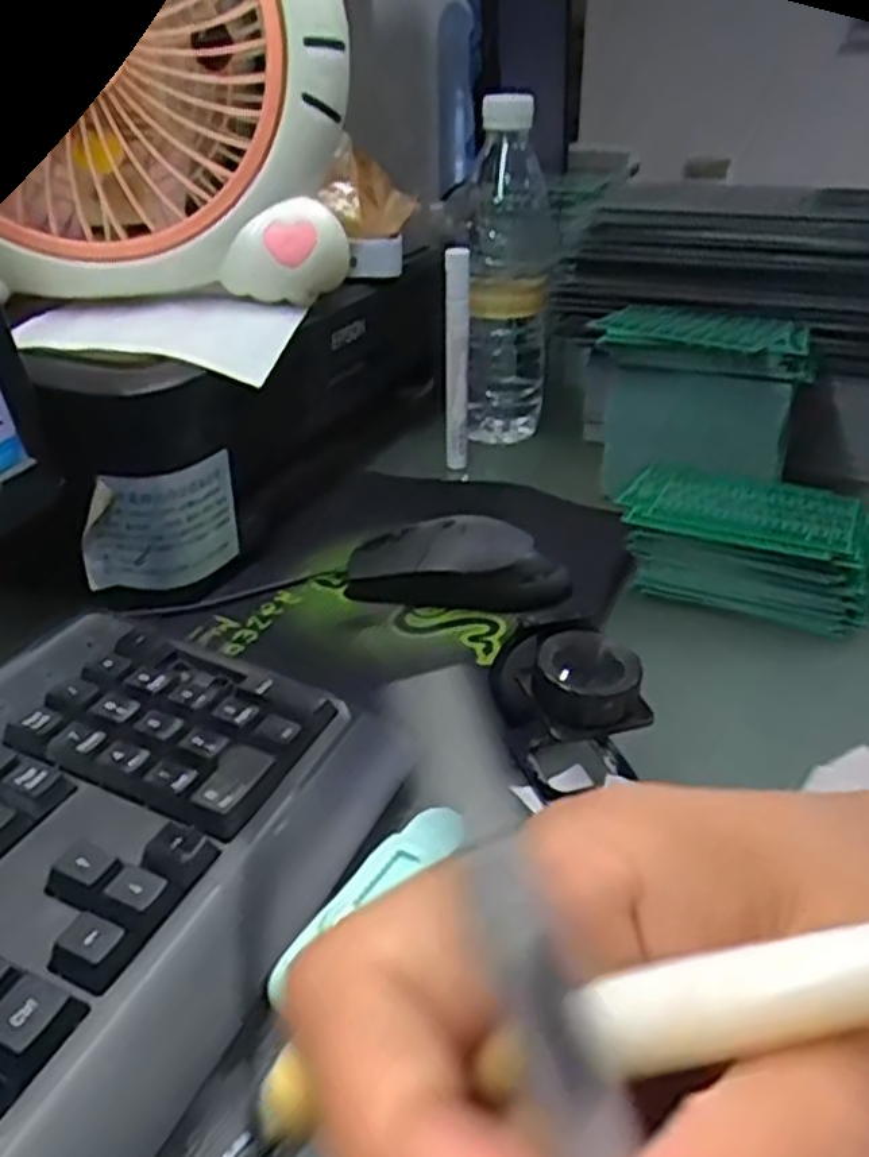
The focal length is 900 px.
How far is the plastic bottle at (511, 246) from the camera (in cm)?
63.6
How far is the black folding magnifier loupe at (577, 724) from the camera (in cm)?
34.7
